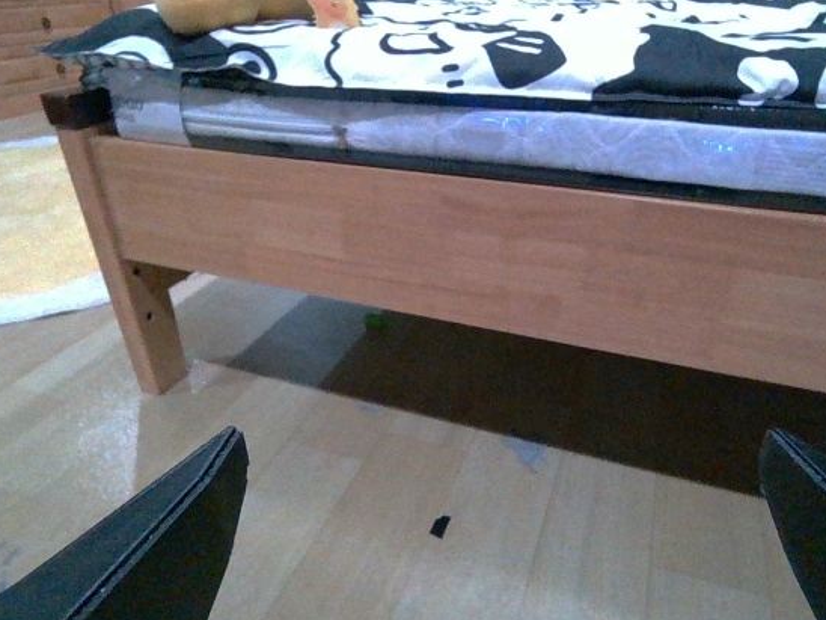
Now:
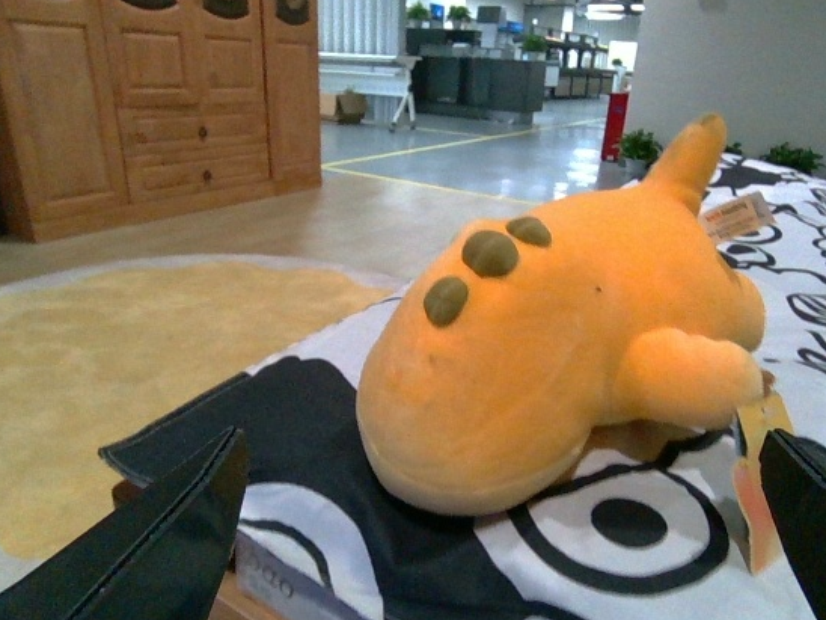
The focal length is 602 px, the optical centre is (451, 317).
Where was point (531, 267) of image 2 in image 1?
out of view
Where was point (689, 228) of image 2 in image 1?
out of view
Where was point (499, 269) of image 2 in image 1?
out of view
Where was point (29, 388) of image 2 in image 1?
out of view
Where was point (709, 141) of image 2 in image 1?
out of view
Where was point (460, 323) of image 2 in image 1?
out of view
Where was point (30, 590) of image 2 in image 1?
on the gripper
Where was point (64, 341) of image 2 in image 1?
out of view
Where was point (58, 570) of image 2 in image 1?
on the gripper
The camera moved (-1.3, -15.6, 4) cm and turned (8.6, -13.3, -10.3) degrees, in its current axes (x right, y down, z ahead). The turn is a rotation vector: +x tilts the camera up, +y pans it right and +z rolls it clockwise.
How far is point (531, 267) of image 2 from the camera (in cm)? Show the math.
Same point in image 1: out of view, so can't triangulate
Depth by eye ≈ 24.6 cm
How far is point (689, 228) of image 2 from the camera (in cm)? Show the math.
Same point in image 1: out of view, so can't triangulate
Depth by eye ≈ 31.2 cm
